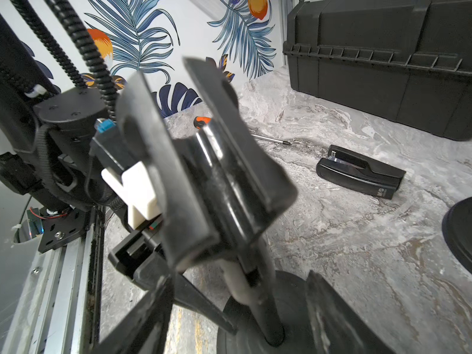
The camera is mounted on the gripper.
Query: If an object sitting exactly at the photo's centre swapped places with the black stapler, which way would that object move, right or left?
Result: right
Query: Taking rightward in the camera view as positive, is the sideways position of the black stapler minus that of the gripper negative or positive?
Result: positive
